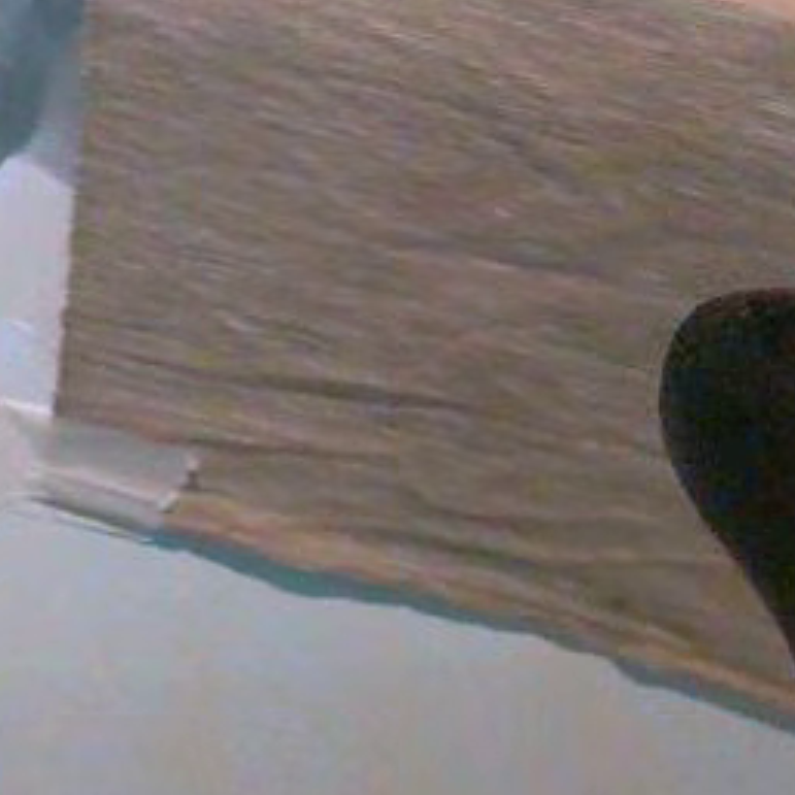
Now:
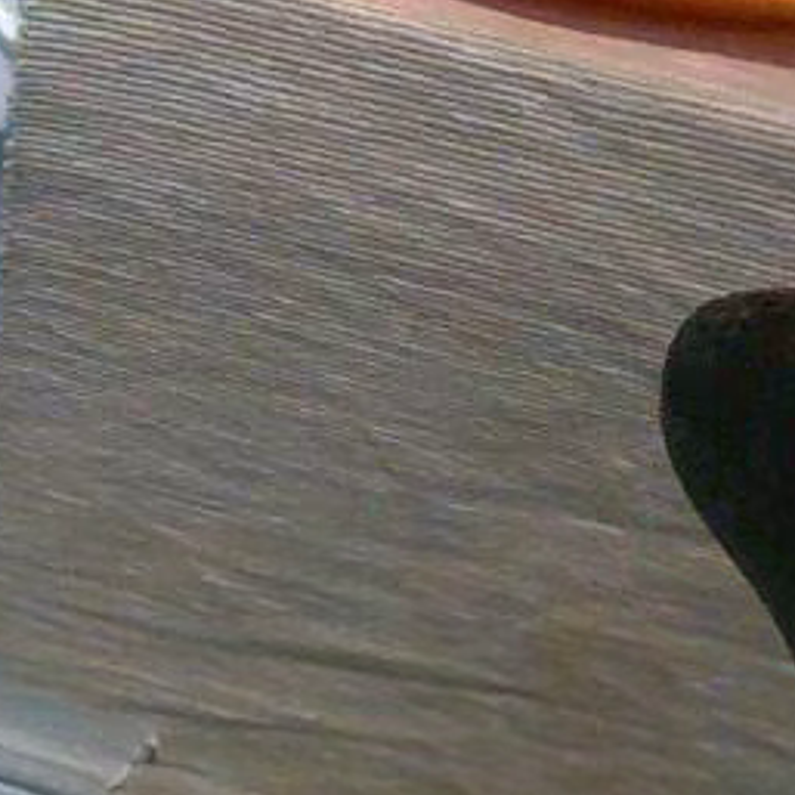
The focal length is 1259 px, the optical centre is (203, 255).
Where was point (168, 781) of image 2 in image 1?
[205, 503]
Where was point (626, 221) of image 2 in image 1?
[489, 33]
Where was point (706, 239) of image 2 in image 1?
[542, 44]
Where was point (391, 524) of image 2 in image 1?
[352, 270]
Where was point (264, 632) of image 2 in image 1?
[270, 366]
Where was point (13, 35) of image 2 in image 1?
out of view
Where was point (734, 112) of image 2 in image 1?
out of view
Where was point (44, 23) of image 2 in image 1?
out of view
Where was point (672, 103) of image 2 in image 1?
out of view
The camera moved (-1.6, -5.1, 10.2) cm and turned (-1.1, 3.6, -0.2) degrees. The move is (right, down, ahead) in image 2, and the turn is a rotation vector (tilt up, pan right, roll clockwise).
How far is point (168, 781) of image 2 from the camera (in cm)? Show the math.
Match in image 1: (205, 503)
Lens distortion: small
Without the rotation = (205, 503) rotated by (1.1, -3.6, 0.2) degrees = (125, 478)
Parallax in y = 478 - 781 = -303 px
Pixels from centre = 478 - 255 = 223 px
Depth = (focal length * move down - pixels from centre * move ahead) / parallax = (1259 * (-5.1) - 223 * 10.2) / (-303) = (-6420.9 - 2274.6) / (-303) = -8695.5 / (-303) = 28.7 cm
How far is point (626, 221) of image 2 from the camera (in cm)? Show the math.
Match in image 1: (489, 33)
Lens distortion: small
Without the rotation = (489, 33) rotated by (1.1, -3.6, 0.2) degrees = (409, 12)
Parallax in x = 409 - 626 = -217 px
Pixels from centre = 409 - 203 = 206 px
Depth = (focal length * move right - pixels from centre * move ahead) / parallax = (1259 * (-1.6) - 206 * 10.2) / (-217) = (-2014.4 - 2101.2) / (-217) = -4115.6 / (-217) = 19.0 cm
